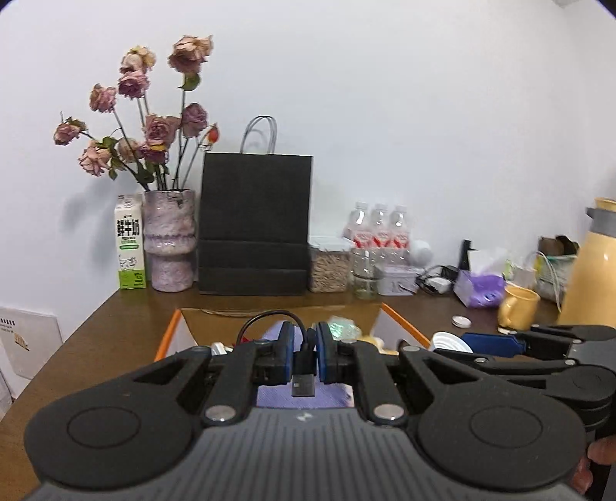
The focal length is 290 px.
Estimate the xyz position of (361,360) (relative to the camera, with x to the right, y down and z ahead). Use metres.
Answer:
(0.018, 0.033, 0.087)

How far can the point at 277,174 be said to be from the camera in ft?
2.014

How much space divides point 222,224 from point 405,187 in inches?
20.40

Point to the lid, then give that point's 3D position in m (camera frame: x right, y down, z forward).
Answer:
(448, 340), at (0.116, 0.067, 0.207)

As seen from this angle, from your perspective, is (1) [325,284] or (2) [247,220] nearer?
(2) [247,220]

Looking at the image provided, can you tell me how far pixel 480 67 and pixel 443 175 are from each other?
1.575 feet

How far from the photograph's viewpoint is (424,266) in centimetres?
79.5

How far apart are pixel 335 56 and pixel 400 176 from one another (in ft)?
1.287

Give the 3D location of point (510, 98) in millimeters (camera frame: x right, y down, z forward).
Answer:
(785, -613, 763)

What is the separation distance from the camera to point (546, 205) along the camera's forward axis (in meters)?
0.908

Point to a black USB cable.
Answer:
[304,370]

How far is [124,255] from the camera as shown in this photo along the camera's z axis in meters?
0.595

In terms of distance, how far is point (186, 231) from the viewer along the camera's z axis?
2.006 feet

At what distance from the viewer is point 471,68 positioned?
715 millimetres

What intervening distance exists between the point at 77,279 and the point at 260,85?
77.5cm

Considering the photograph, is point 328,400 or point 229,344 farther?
point 229,344

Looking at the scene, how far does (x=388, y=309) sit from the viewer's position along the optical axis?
0.437 meters

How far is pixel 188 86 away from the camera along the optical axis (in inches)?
16.28

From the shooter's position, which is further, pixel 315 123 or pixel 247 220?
pixel 315 123
